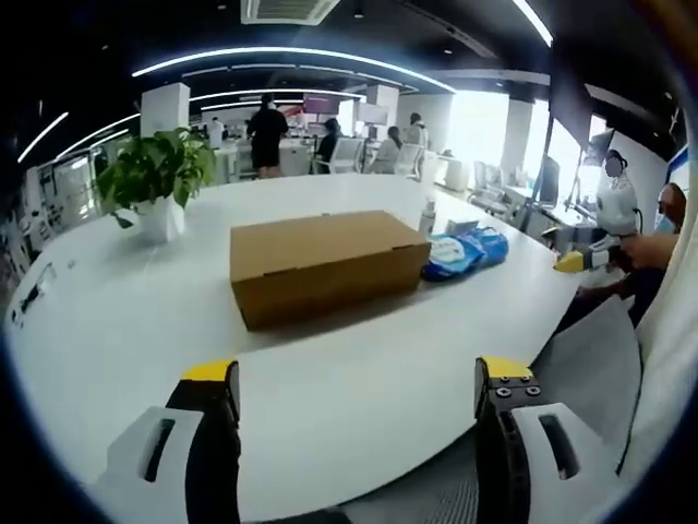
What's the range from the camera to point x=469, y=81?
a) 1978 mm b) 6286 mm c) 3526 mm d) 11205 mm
c) 3526 mm

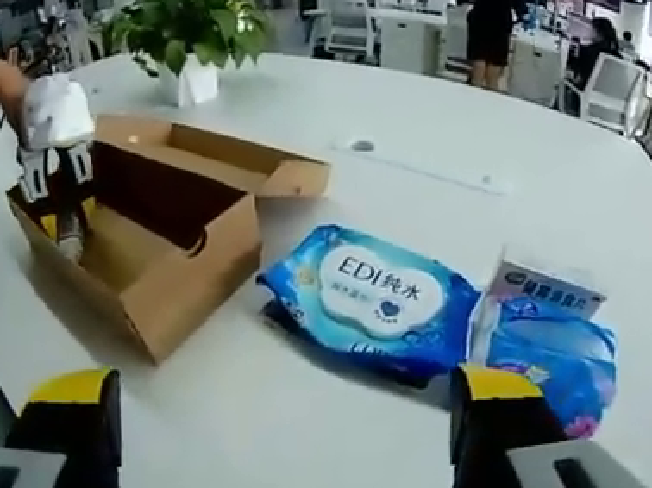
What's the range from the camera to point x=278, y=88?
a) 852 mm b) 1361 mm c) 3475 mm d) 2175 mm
a) 852 mm

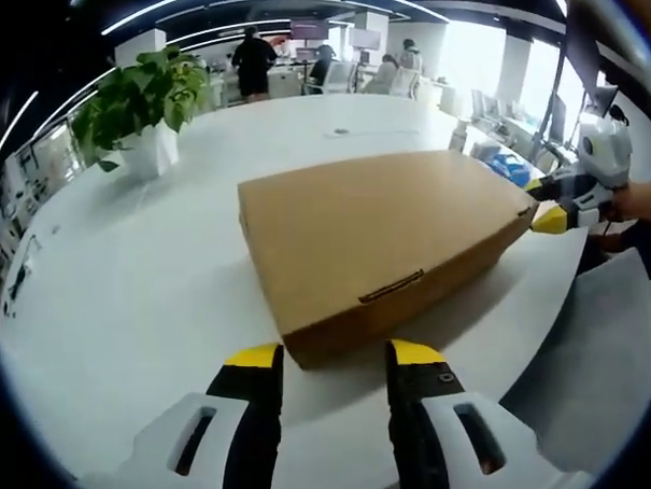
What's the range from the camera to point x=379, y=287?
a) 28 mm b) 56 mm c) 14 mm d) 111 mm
d) 111 mm

